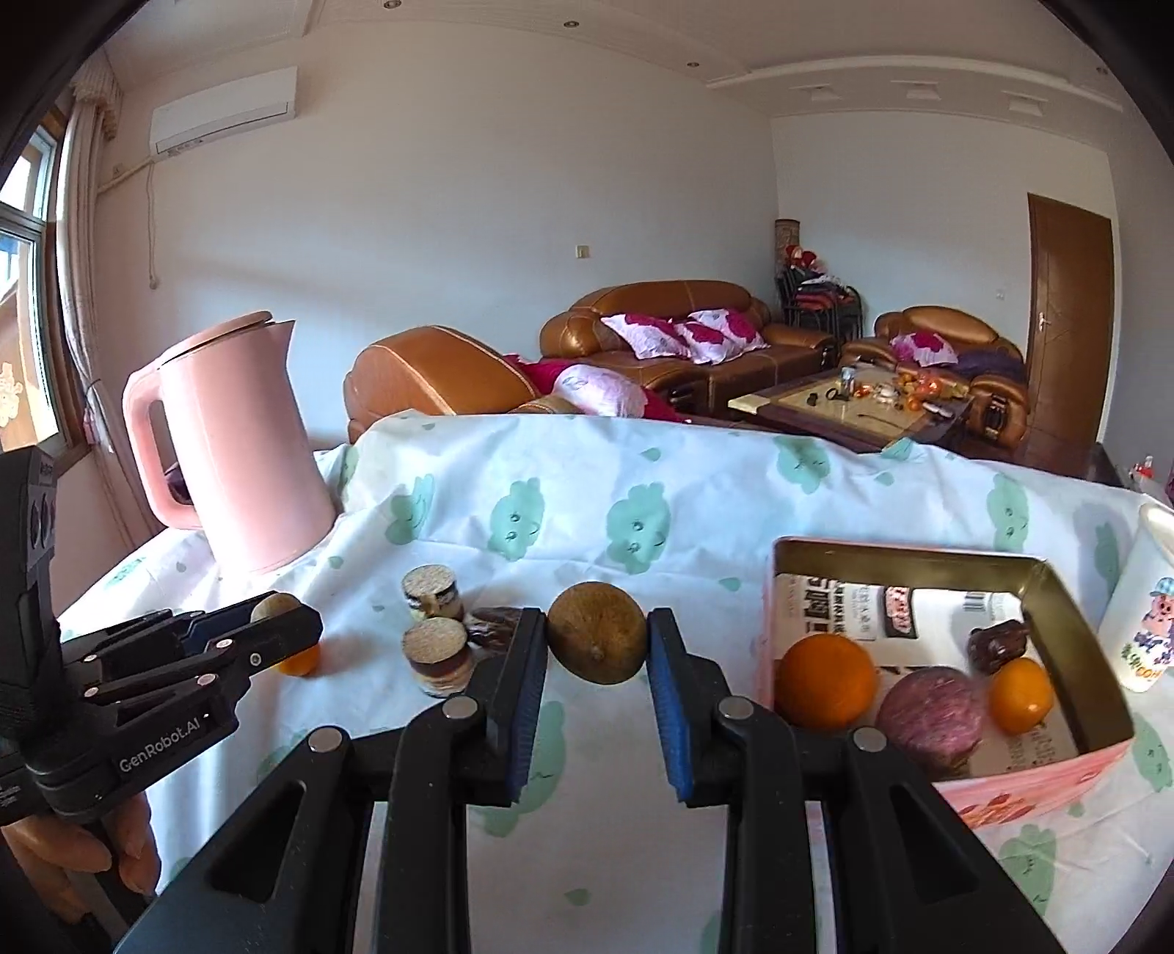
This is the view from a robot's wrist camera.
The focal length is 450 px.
direction to move the pink kettle to reach the rough brown round fruit near (596,630), left or right: right
versus the orange fruit near (825,680), the pink kettle in camera depth: farther
Relative to the orange fruit near (825,680), the rough brown round fruit near (596,630) is on the left in the image.
Considering only the image's vertical axis, the way the orange fruit near (825,680) lies from the pink kettle is down.
